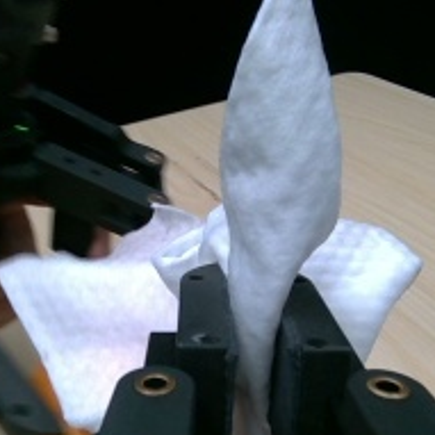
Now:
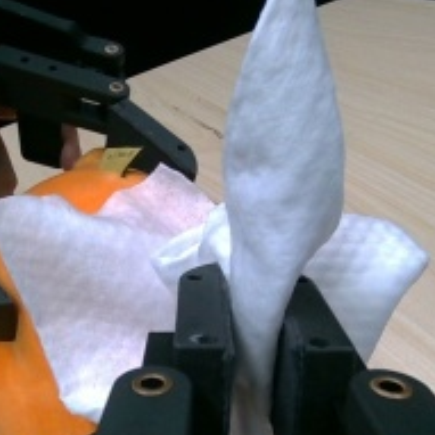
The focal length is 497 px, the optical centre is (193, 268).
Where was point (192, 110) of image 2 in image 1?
[189, 166]
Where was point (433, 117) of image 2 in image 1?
[410, 207]
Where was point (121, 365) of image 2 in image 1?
out of view
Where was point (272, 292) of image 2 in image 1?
moved
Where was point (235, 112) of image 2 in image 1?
moved
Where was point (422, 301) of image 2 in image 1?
hidden
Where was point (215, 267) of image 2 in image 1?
moved
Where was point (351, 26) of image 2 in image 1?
[340, 104]
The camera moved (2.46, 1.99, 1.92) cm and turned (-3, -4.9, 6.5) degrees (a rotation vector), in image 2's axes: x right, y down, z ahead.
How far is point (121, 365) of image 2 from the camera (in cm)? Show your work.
Match in image 1: out of view, so can't triangulate
Depth by eye ~ 10.6 cm
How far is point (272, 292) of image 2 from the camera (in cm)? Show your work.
Match in image 1: it moved, so can't triangulate
Depth by eye ~ 8.2 cm
